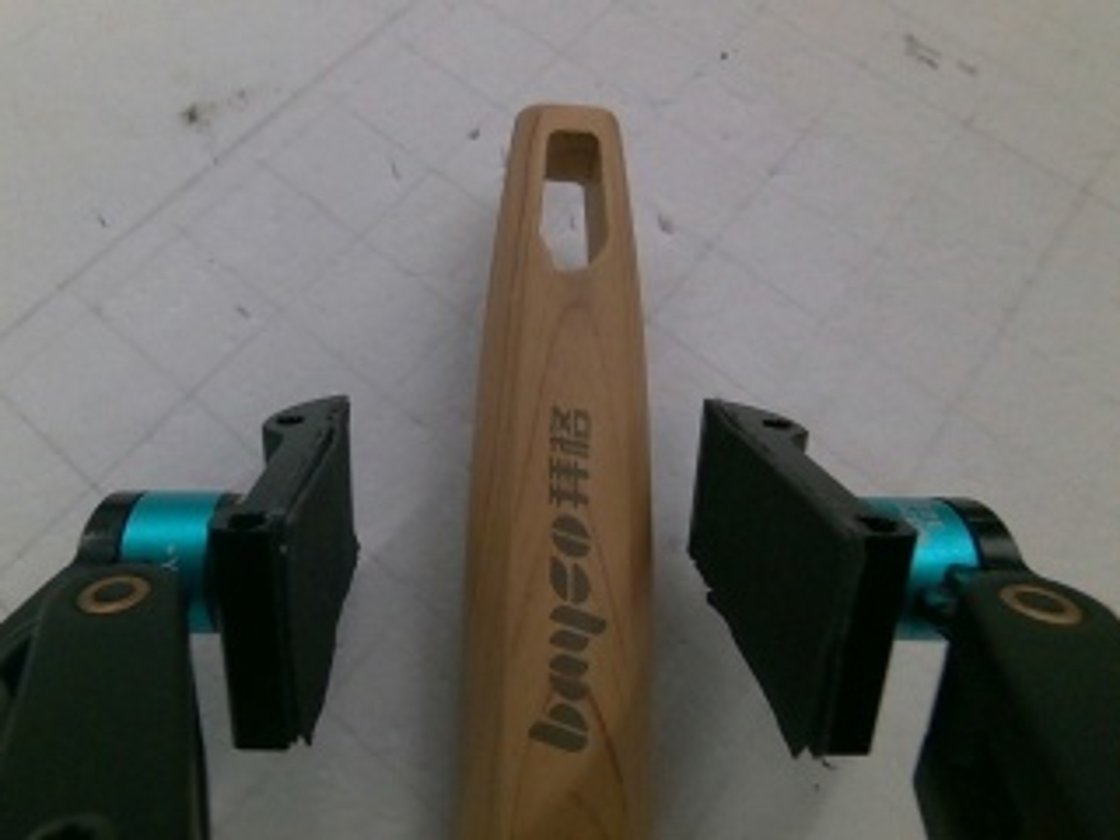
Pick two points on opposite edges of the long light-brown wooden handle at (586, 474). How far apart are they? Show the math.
Actual size ≈ 2.2 cm
Endpoints: (475, 471), (650, 476)
Size in the image = √((650 - 475)² + (476 - 471)²) = 175 px
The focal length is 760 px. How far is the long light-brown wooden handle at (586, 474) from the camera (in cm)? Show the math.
Depth = focal length × actual size / size in the image = 760 × 2.2 / 175 = 9.6 cm
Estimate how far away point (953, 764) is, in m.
0.064
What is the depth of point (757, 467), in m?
0.081
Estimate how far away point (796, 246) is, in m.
0.135
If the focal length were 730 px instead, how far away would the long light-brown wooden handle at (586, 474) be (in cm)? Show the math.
Depth = focal length × actual size / size in the image = 730 × 2.2 / 175 = 9.2 cm
